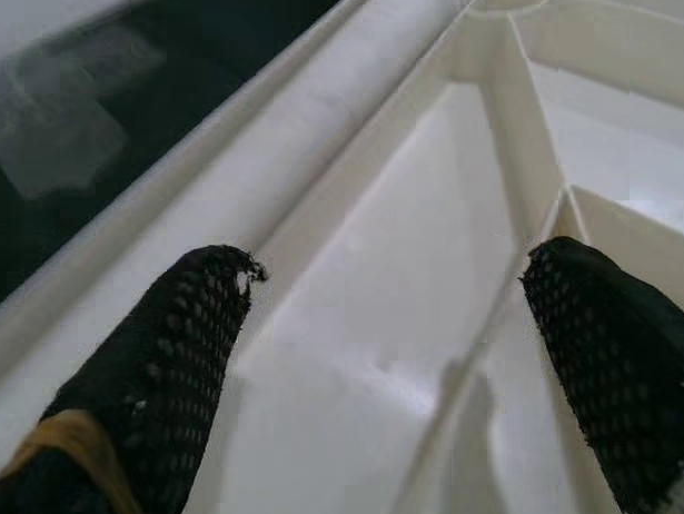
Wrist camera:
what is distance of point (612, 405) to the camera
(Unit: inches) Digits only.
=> 2.8
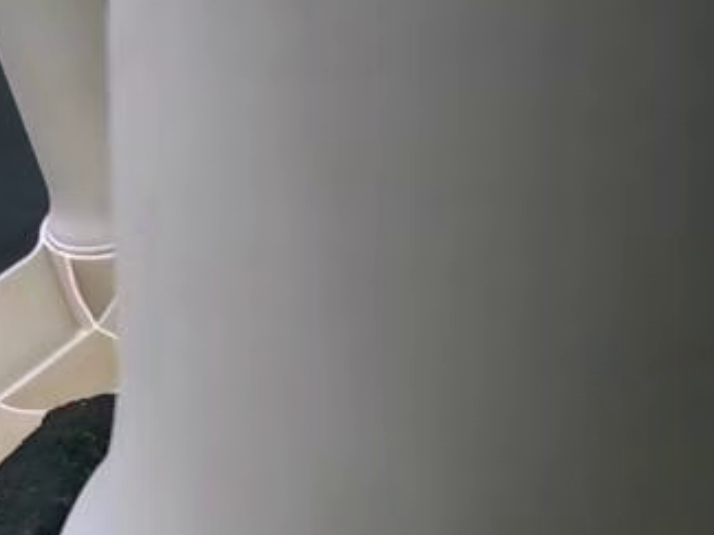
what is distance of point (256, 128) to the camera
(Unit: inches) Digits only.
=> 2.3
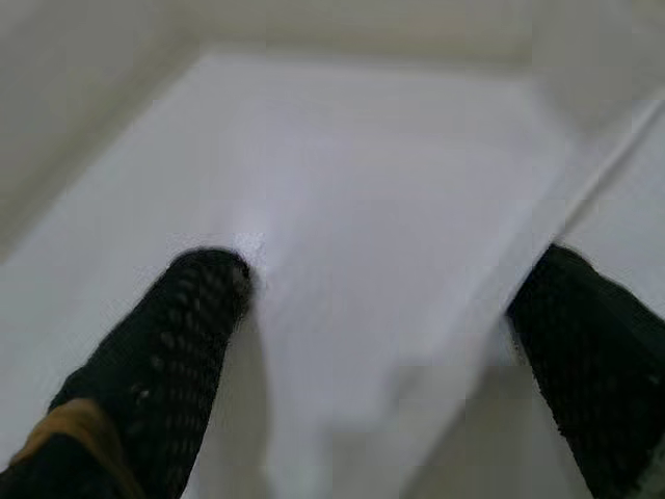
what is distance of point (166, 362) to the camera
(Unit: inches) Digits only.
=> 2.4
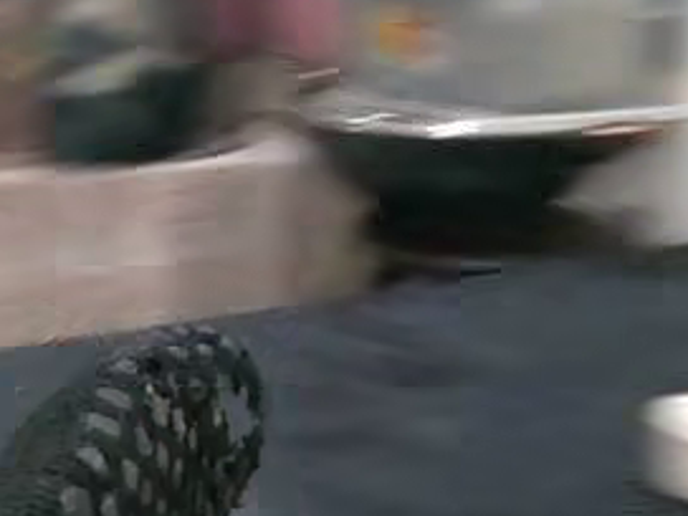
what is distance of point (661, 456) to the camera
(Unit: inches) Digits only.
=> 19.0
